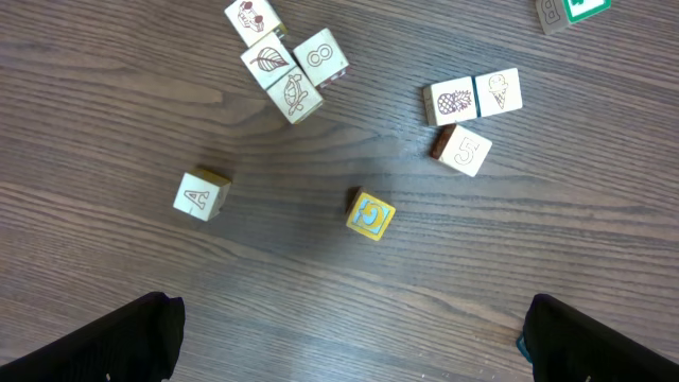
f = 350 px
### In this picture, how far from the camera is the yellow cube located at x=371, y=212?
A: 26.5 cm B: 63.9 cm C: 41.1 cm
A: 26.5 cm

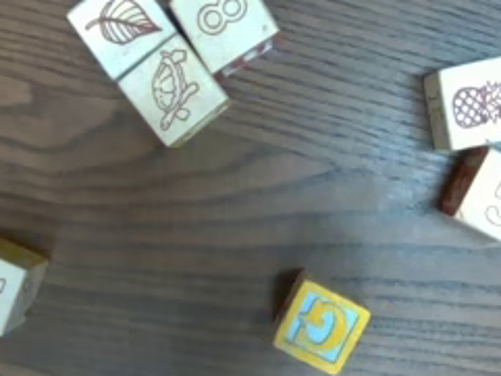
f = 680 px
### In this picture, how far from the camera is the yellow cube located at x=325, y=318?
A: 26.5 cm B: 10.6 cm C: 16.7 cm D: 42.0 cm
A: 26.5 cm

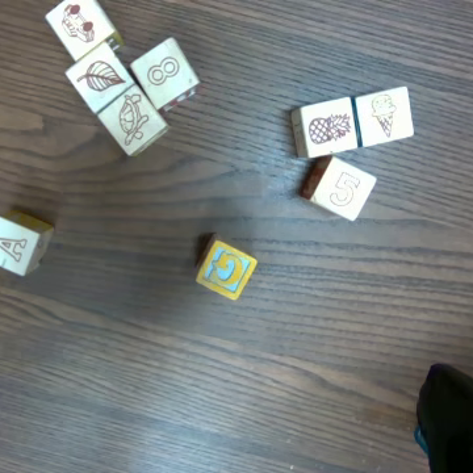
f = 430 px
### In this picture, how far from the camera is the yellow cube located at x=229, y=264?
A: 15.2 cm B: 26.5 cm
B: 26.5 cm

